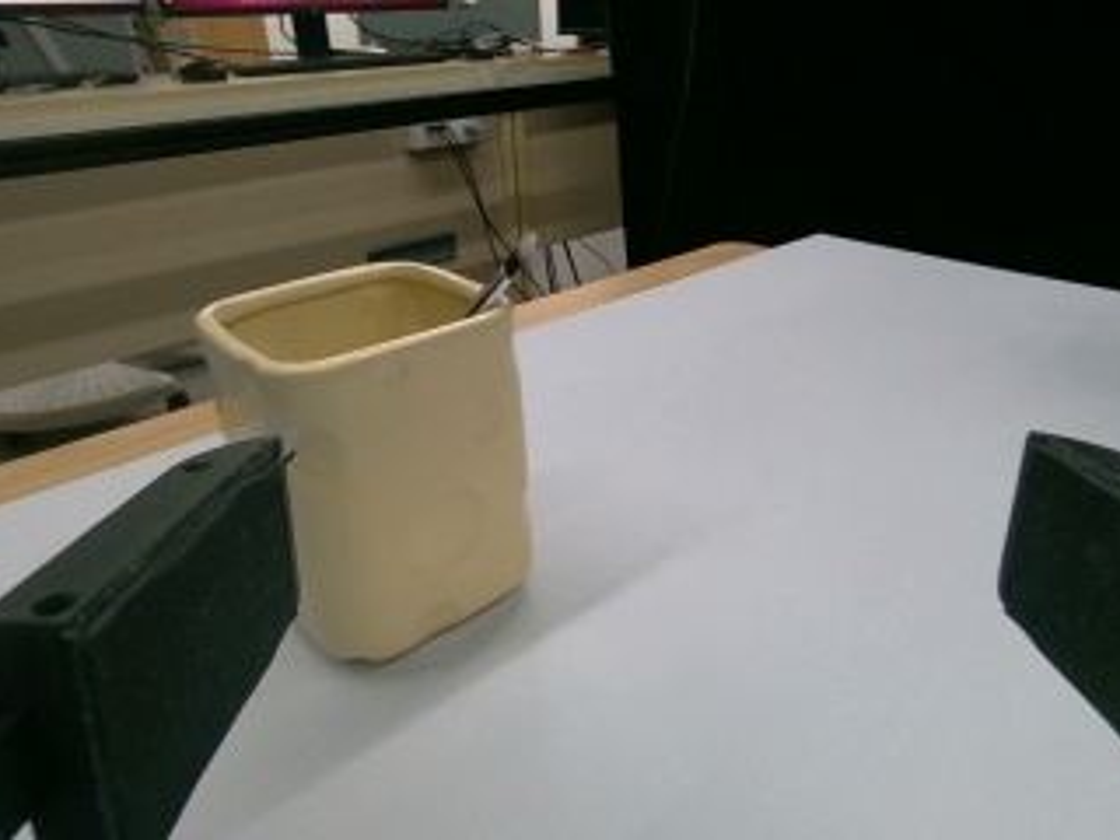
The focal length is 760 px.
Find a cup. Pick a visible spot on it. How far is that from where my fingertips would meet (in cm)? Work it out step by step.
Where the fingertips would meet: at (629, 470), depth ≈ 11.4 cm
Cup: at (379, 460), depth ≈ 21.9 cm
Forward = object depth − fingertip depth = 21.9 − 11.4 = 10.5 cm
Right of the fingertips ≈ -6.3 cm
Down from the fingertips ≈ 0.4 cm
Total distance = √(forward² + right² + down²) = √(10.5² + (-6.3)² + 0.4²) = 12.3 cm
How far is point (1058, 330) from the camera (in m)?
0.478
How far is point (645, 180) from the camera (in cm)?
160.5
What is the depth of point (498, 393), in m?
0.240
